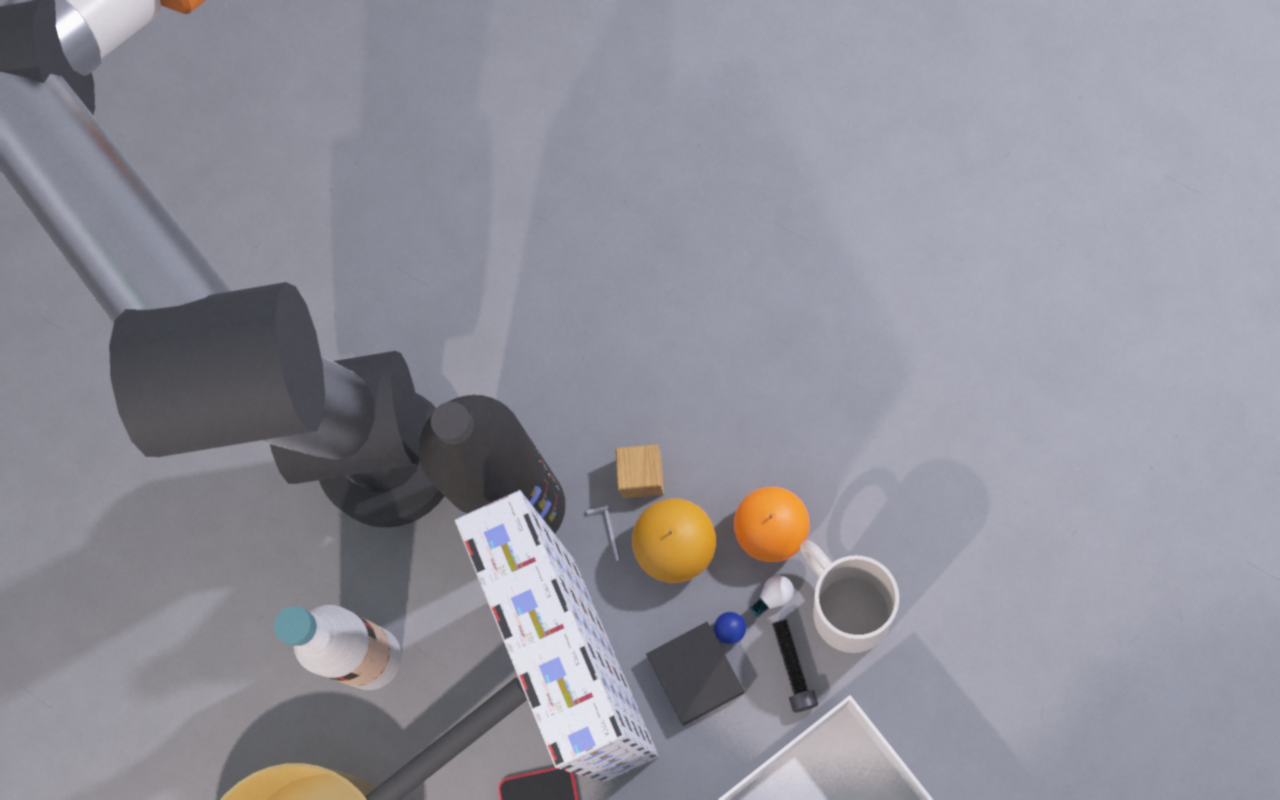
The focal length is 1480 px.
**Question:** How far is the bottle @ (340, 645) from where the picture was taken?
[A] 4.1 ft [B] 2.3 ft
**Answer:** [A]

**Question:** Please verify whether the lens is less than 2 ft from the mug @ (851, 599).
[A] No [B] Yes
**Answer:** [A]

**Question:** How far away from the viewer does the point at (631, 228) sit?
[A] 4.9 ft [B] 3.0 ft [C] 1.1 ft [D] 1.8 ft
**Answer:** [A]

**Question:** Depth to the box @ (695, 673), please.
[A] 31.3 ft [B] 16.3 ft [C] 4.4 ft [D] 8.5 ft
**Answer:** [C]

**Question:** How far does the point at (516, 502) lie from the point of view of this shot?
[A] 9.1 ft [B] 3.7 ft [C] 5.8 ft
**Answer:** [B]

